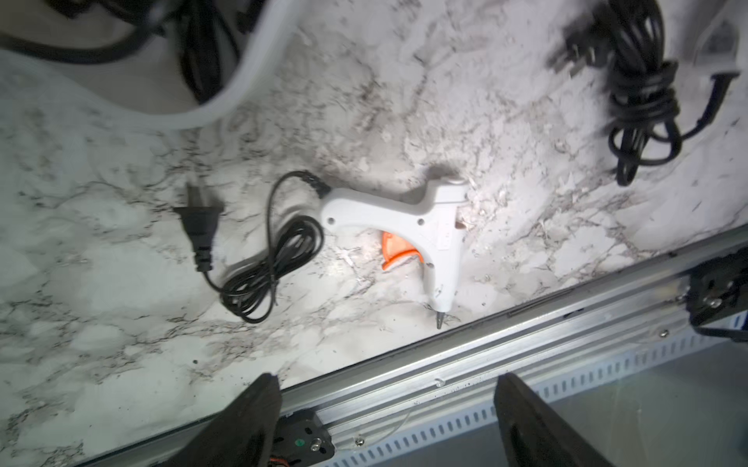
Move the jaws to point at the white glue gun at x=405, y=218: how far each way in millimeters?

Right: 16 millimetres; up: 18 millimetres.

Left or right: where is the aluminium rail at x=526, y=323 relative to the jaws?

Right.

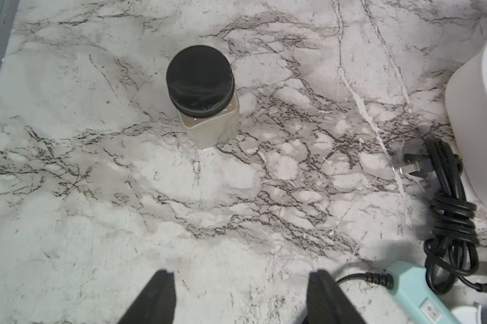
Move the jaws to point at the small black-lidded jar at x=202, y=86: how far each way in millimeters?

Left: 20 millimetres; up: 26 millimetres.

